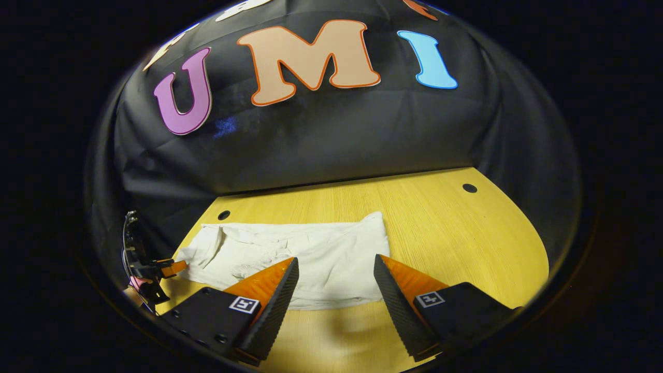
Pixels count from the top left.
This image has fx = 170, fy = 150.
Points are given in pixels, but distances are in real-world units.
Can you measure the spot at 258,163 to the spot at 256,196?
Between the spot at 258,163 and the spot at 256,196, the distance is 7.6 inches.
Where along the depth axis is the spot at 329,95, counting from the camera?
The depth of the spot at 329,95 is 15.1 inches.
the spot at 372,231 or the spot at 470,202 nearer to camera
When the spot at 372,231 and the spot at 470,202 are compared by distance to the camera, the closer is the spot at 372,231.
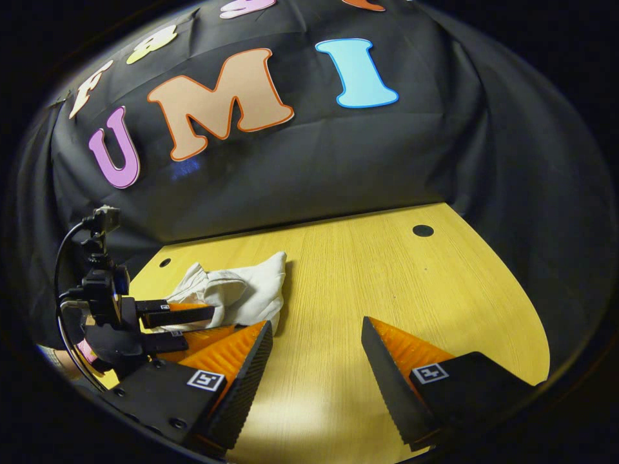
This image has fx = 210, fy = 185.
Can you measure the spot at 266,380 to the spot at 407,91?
Between the spot at 266,380 and the spot at 407,91, the distance is 30.3 inches.
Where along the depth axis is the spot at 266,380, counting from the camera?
The depth of the spot at 266,380 is 9.4 inches.
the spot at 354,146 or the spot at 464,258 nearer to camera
When the spot at 354,146 and the spot at 464,258 are compared by distance to the camera, the closer is the spot at 464,258.
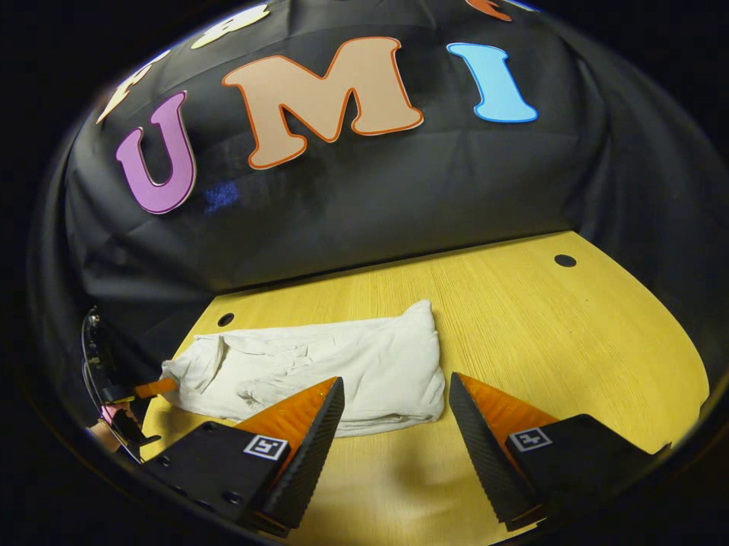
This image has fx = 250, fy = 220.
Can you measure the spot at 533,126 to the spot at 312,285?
Between the spot at 533,126 and the spot at 312,285, the distance is 28.9 inches.
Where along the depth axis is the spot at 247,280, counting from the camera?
The depth of the spot at 247,280 is 25.0 inches.
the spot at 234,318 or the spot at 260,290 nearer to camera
When the spot at 234,318 and the spot at 260,290 are compared by distance to the camera, the closer is the spot at 234,318.
